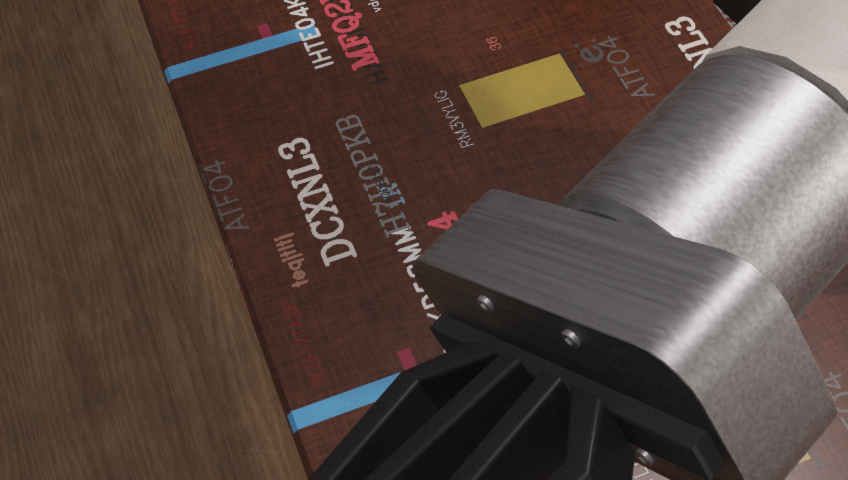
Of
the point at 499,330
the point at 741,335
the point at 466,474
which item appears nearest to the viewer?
the point at 741,335

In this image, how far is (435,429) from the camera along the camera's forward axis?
0.955ft

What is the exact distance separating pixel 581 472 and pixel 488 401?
0.141 feet

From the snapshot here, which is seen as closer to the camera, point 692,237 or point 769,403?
point 769,403

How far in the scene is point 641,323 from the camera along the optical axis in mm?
255

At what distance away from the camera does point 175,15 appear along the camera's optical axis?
1.892ft

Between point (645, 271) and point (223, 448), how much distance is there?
3.502 ft

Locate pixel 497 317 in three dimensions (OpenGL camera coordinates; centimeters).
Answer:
(1.9, -2.0, -30.6)

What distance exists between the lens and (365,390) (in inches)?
18.12

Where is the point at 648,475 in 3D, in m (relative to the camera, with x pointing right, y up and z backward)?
(0.082, -0.086, -0.437)

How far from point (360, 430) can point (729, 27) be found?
334 mm

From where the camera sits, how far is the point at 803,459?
1.440ft

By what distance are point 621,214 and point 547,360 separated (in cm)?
4.2

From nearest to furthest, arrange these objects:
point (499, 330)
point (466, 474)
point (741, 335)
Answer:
point (741, 335)
point (466, 474)
point (499, 330)

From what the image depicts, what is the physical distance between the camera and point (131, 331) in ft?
4.477

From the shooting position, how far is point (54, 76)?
62.57 inches

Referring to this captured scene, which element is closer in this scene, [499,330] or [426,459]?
[426,459]

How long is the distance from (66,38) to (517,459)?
1.479 meters

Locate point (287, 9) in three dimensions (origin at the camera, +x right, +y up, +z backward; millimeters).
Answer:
(-66, 111, -577)

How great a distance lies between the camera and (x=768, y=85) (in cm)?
29.8

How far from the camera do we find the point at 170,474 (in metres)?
1.265

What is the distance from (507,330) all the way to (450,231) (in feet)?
0.113
